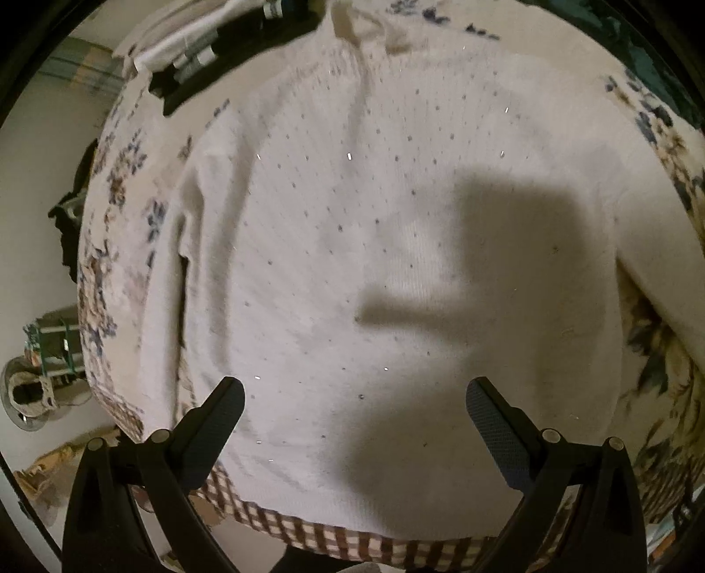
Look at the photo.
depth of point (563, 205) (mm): 150
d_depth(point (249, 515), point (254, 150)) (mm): 37
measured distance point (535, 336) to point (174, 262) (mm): 368
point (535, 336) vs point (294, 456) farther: point (294, 456)
